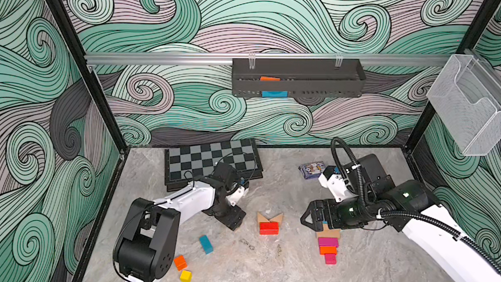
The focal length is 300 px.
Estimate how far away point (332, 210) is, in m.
0.650
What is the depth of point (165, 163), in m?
1.131
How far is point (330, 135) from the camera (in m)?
1.236
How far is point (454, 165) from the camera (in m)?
1.019
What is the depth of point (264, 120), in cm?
119.0
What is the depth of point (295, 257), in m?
0.936
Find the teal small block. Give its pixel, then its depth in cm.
(208, 247), 94.0 cm
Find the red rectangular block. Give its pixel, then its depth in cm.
(265, 228), 98.3 cm
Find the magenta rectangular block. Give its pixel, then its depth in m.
(327, 241), 0.957 m
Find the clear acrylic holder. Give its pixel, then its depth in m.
(471, 104), 0.795 m
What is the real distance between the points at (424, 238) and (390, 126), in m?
0.831
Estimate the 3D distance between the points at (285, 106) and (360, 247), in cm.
56.1
